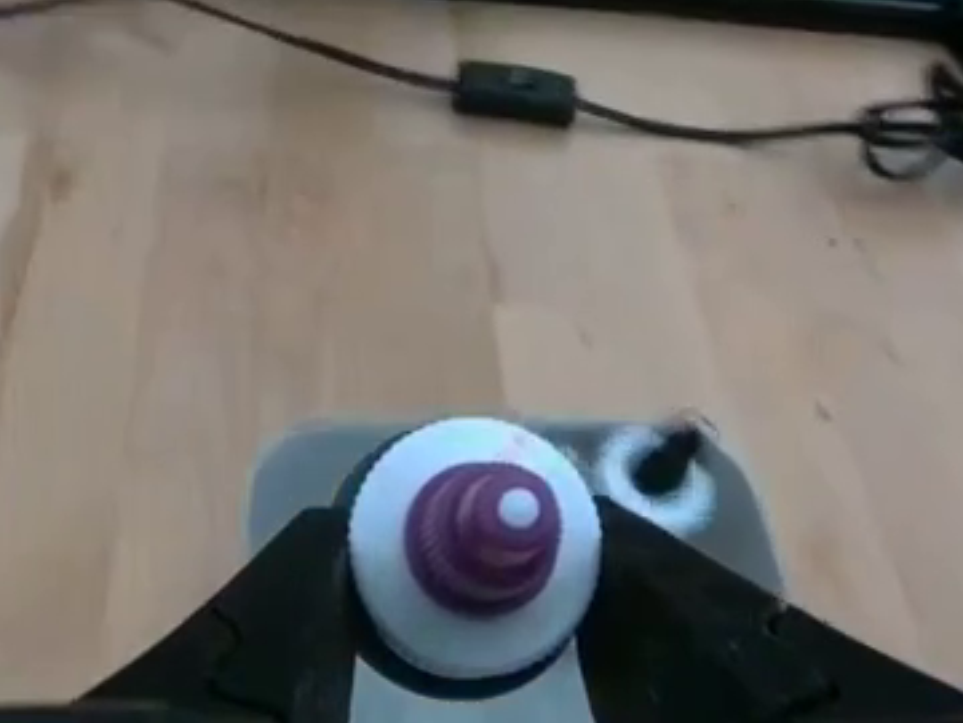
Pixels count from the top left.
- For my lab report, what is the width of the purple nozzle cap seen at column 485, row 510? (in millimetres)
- About 15 millimetres.
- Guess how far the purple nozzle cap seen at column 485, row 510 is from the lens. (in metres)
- The purple nozzle cap seen at column 485, row 510 sits about 0.08 metres away.
